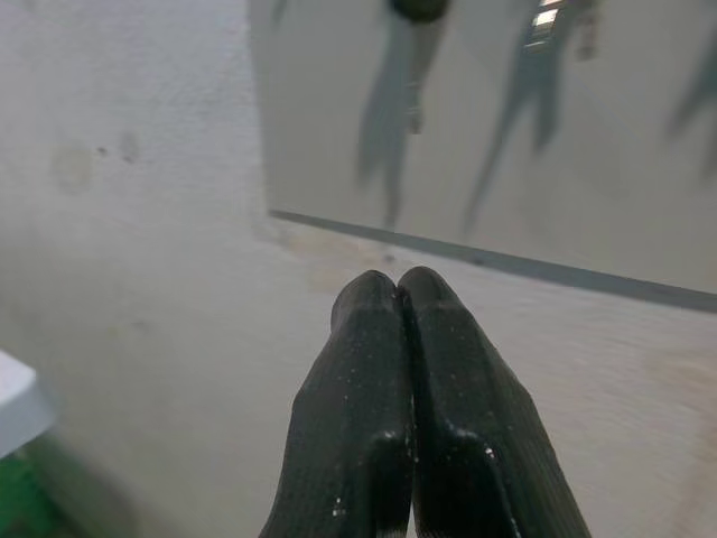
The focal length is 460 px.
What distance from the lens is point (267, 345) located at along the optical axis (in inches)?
15.06

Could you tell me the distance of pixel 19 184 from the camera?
507 mm

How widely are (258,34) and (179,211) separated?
0.548 ft

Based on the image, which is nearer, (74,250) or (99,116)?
(99,116)

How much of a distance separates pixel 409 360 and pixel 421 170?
0.185m

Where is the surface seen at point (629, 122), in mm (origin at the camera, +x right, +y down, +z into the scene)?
(110, -57, 184)

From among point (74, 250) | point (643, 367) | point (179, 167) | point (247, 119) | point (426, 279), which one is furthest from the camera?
point (74, 250)

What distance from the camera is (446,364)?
2.59 inches

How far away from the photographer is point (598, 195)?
20.1 centimetres

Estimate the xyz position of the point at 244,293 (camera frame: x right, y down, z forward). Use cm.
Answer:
(-9.2, 2.4, 37.0)

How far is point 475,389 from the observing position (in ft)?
0.204

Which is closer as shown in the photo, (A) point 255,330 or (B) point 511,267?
(B) point 511,267

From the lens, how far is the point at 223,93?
30.0cm

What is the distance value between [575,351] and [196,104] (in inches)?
11.26

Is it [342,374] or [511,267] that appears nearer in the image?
[342,374]

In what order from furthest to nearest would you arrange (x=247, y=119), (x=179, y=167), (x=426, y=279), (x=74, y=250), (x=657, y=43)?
(x=74, y=250)
(x=179, y=167)
(x=247, y=119)
(x=657, y=43)
(x=426, y=279)

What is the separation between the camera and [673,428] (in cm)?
22.9

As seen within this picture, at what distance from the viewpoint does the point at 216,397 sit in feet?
1.514

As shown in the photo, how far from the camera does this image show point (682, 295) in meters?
0.202

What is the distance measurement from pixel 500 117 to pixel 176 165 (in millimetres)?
251

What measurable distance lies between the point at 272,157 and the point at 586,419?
9.58 inches

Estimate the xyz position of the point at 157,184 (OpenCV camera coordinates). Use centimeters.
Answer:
(-16.5, -6.5, 37.6)

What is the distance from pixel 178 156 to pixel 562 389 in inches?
12.11
